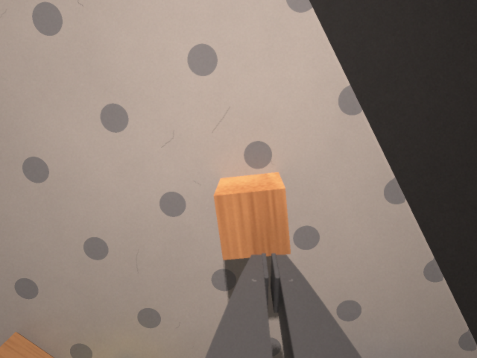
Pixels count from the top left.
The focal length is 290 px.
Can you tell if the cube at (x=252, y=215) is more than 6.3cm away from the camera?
yes

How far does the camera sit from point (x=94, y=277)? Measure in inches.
7.1in

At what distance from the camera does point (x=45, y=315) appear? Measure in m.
0.188m

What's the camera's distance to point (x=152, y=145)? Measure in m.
0.158m

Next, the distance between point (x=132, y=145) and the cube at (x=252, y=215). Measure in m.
0.078m

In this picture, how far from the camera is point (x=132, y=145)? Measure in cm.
15.9cm

